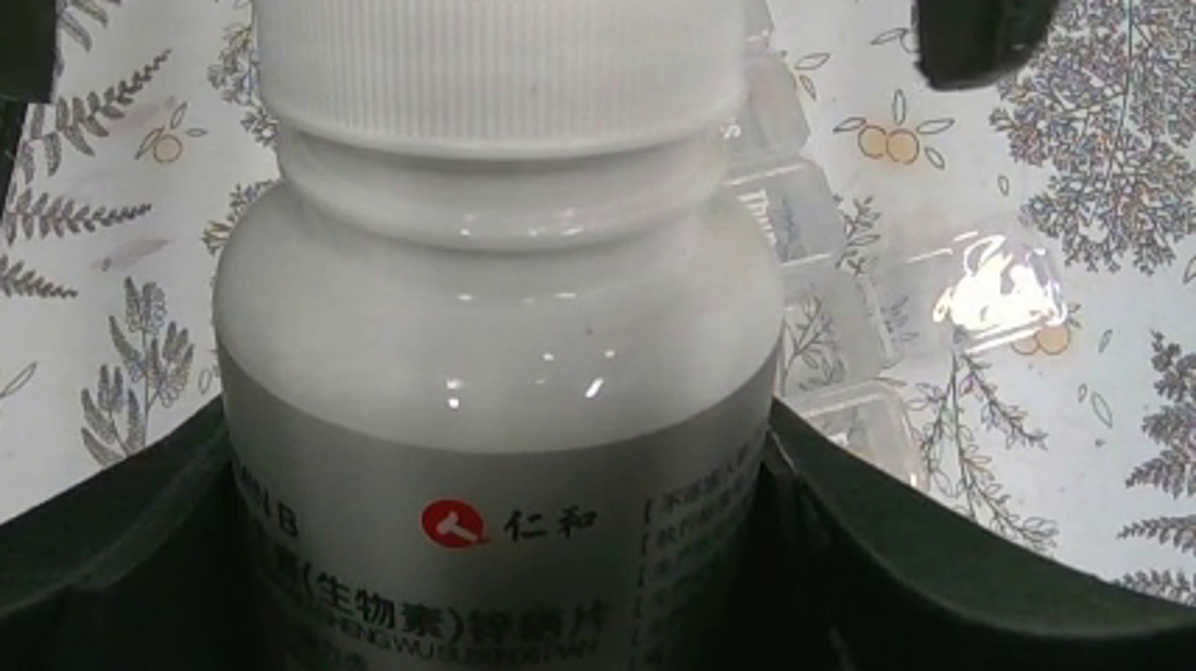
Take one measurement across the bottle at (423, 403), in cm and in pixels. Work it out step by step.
True size ≈ 4.4 cm
Opposite edges: (227, 403), (767, 403)
Size in the image = 767 - 227 = 540 px
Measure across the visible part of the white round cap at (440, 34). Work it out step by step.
True size ≈ 3.6 cm
Opposite edges: (258, 34), (741, 34)
Size in the image = 741 - 258 = 483 px
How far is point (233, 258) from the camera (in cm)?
9.2
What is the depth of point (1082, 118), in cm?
29.6
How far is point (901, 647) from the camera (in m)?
0.069
